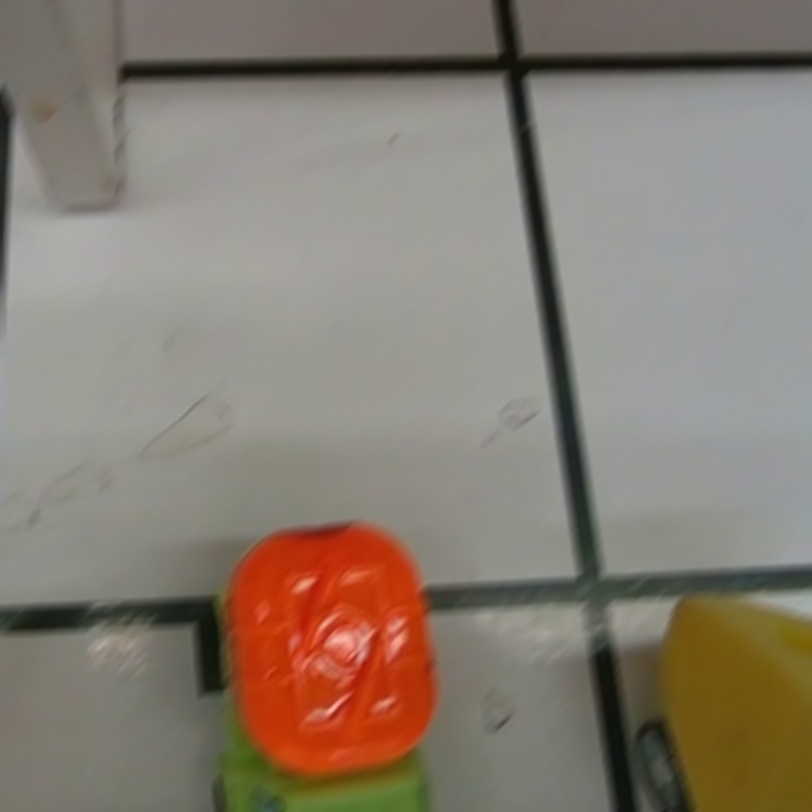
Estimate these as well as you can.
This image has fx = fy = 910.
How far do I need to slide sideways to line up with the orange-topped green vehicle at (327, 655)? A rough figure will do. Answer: 5 mm right
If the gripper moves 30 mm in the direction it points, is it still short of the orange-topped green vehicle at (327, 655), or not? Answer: no
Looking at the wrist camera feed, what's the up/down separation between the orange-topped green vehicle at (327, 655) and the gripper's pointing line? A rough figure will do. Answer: 15 mm down
